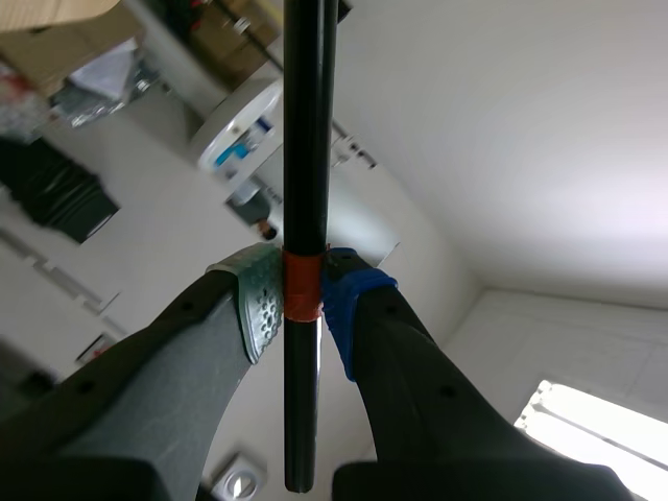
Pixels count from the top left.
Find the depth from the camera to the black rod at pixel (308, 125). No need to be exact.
10 cm
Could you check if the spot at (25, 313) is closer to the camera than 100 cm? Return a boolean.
false
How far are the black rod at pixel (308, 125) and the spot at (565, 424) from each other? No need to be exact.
201 cm
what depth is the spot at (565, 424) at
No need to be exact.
169 cm
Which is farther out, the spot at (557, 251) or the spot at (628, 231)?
the spot at (557, 251)
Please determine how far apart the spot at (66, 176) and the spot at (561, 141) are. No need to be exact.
193 cm
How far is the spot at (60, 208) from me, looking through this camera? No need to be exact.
164 cm
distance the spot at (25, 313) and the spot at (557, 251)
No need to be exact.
248 cm
